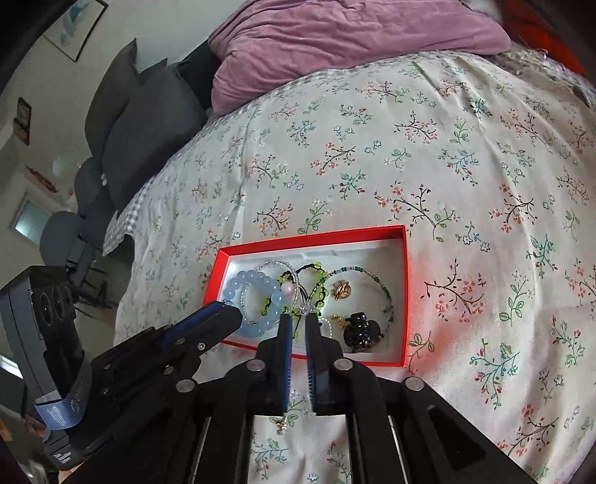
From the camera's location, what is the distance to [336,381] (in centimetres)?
7.3

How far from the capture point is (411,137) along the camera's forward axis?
21.9cm

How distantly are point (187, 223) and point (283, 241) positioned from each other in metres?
0.279

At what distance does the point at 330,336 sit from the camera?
0.157 meters

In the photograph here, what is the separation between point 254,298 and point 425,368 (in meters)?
0.156

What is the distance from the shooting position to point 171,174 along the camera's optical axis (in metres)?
0.519

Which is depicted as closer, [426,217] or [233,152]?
[426,217]

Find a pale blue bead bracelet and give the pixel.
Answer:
[256,283]

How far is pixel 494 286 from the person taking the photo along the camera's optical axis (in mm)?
132

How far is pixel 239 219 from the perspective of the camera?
0.304 metres

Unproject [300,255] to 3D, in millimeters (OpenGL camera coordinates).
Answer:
(1, 5, -194)

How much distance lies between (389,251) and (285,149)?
229 millimetres

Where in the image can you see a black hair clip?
(359,328)

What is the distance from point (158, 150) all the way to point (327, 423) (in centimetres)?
91.2

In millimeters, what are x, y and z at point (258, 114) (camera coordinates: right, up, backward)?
(-76, 278, -363)

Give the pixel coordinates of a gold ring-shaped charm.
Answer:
(341,291)

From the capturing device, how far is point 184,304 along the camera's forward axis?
11.61 inches

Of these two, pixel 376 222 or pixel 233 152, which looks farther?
pixel 233 152

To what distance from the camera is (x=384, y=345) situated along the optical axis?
0.132m

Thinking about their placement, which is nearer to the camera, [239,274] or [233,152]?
[239,274]
